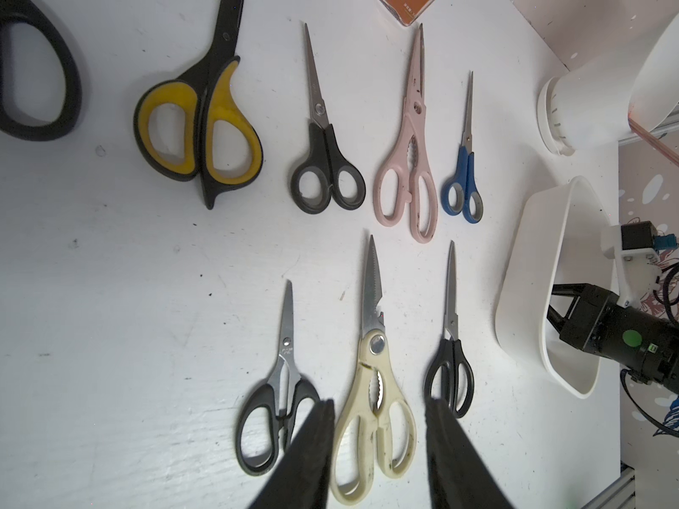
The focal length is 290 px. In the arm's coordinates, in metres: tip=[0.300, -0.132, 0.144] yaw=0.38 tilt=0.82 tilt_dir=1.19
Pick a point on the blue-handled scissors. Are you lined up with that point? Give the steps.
Blue-handled scissors: at (461, 183)
Where the gripper would land if lowered vertically: (269, 340)
Error right in the picture ≈ 0.197 m
Error up in the picture ≈ 0.137 m
Picture right, in the arm's axes = (cos(yaw), sin(yaw)) = (cos(0.38), sin(0.38)) = (0.929, 0.371)
Picture up, in the arm's axes = (-sin(yaw), cos(yaw)) = (-0.371, 0.929)
Move = error right * picture right + error up * picture up = 0.197 * (0.929, 0.371) + 0.137 * (-0.371, 0.929) = (0.132, 0.200) m
New position = tip + move = (0.300, -0.132) + (0.132, 0.200) = (0.432, 0.068) m
Length of the move = sqrt(0.132^2 + 0.200^2) = 0.240 m
Lined up (within 0.02 m)? 0.240 >= 0.02, so no
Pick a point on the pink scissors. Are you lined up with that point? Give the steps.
Pink scissors: at (413, 124)
Where the gripper would land if lowered vertically: (269, 340)
Error right in the picture ≈ 0.125 m
Error up in the picture ≈ 0.178 m
Picture right, in the arm's axes = (cos(yaw), sin(yaw)) = (cos(0.38), sin(0.38)) = (0.929, 0.371)
Picture up, in the arm's axes = (-sin(yaw), cos(yaw)) = (-0.371, 0.929)
Move = error right * picture right + error up * picture up = 0.125 * (0.929, 0.371) + 0.178 * (-0.371, 0.929) = (0.050, 0.212) m
New position = tip + move = (0.300, -0.132) + (0.050, 0.212) = (0.350, 0.080) m
Length of the move = sqrt(0.050^2 + 0.212^2) = 0.218 m
Lined up (within 0.02 m)? 0.218 >= 0.02, so no
